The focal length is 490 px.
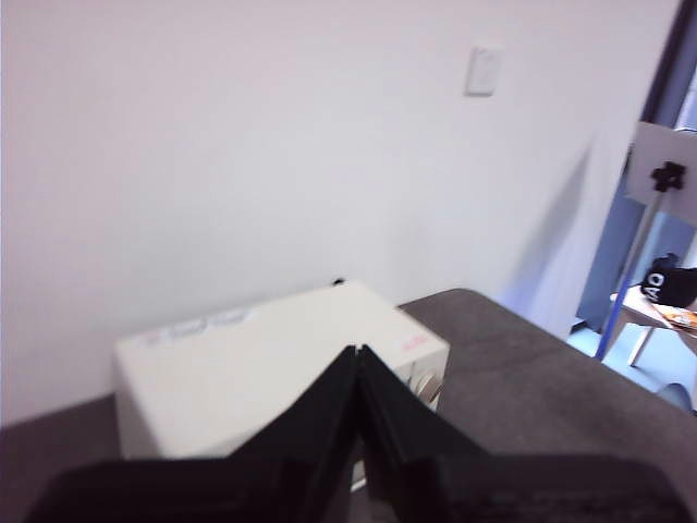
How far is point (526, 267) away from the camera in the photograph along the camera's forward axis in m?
1.428

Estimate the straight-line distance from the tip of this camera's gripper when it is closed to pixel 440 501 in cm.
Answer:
7.2

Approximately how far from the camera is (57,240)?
649 mm

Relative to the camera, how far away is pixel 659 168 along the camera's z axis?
4.042ft

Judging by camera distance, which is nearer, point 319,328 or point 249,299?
point 319,328

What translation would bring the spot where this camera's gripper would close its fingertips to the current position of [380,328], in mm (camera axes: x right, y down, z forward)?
(31, 59, 537)

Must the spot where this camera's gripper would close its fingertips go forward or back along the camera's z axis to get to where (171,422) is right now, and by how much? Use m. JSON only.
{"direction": "forward", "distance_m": 0.353}

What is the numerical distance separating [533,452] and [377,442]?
0.779 meters

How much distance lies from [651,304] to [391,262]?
139.7 cm

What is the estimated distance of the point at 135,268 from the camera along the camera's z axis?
73.0cm

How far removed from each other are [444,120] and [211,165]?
0.487 meters

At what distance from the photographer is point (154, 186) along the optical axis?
0.694 m

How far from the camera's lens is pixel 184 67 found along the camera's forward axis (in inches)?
25.65

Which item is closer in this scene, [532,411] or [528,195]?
[532,411]

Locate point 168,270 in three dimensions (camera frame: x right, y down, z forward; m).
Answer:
(-0.290, 0.013, 0.763)

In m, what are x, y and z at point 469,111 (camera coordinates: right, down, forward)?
(0.234, -0.311, 1.023)

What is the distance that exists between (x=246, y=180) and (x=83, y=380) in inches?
15.54

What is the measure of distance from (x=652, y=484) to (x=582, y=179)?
4.973 ft

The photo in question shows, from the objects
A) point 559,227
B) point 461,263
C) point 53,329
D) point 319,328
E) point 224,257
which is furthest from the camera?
point 559,227

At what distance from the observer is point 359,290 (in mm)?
748

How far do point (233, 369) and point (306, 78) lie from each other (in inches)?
18.14

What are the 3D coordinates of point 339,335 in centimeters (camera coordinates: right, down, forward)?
(-2.2, 9.4, 63.7)

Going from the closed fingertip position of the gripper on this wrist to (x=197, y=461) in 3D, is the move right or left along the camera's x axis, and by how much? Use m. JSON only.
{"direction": "left", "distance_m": 0.019}

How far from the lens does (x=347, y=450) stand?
0.346 feet

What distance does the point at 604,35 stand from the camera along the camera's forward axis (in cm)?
120.1

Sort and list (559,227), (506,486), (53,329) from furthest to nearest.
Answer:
(559,227) → (53,329) → (506,486)

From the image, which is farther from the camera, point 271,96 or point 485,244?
point 485,244
